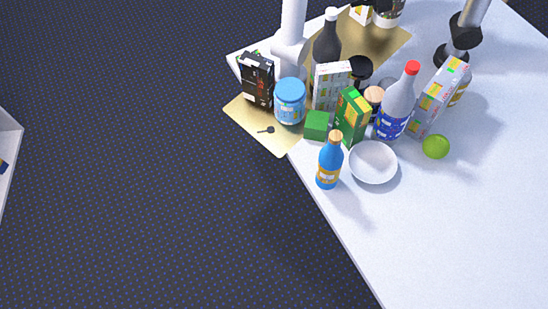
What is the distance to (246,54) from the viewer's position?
1.08 m

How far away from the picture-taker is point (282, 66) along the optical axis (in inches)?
45.97

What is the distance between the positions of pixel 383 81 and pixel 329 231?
2.478 ft

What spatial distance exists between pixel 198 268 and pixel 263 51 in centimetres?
90.0

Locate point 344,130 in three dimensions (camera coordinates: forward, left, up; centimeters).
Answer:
(108.5, -18.9, 6.5)

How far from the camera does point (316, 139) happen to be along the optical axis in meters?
1.14

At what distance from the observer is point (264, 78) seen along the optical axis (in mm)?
1088

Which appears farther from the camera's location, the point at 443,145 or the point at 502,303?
the point at 443,145

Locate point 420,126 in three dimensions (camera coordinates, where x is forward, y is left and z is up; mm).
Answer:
(1079, -388, 75)

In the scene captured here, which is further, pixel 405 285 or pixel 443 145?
pixel 443 145

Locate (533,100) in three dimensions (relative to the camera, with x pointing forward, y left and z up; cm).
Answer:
(119.4, -75.3, 15.7)

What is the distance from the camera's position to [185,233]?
5.599ft

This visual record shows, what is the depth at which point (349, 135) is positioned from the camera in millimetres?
1073

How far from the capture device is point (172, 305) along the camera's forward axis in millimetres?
1570

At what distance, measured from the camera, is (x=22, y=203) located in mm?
1786

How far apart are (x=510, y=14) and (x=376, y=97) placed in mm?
658

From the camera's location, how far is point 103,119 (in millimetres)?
1989

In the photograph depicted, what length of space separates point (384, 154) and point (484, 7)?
45.0 centimetres

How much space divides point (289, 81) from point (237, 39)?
48.34 inches

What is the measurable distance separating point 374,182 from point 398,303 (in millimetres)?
295
